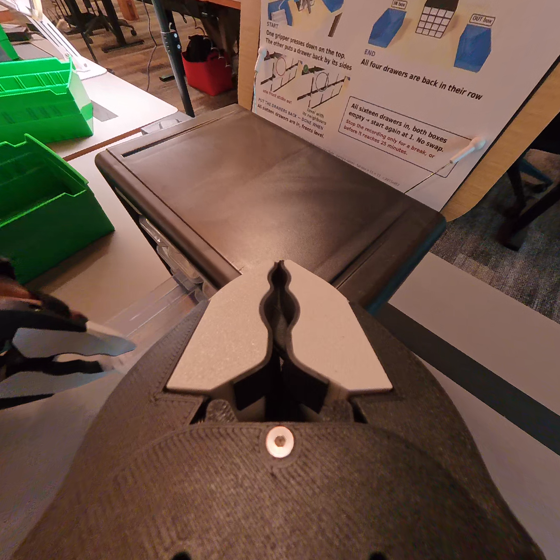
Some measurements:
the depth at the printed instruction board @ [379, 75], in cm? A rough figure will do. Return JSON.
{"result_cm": 22}
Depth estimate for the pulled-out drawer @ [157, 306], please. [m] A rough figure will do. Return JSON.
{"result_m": 0.26}
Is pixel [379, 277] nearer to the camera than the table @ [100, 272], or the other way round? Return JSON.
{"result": "pixel [379, 277]"}
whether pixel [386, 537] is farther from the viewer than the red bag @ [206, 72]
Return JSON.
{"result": false}
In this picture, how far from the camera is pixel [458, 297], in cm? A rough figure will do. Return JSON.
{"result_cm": 39}
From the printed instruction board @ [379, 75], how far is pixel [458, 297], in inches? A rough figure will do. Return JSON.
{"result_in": 13}
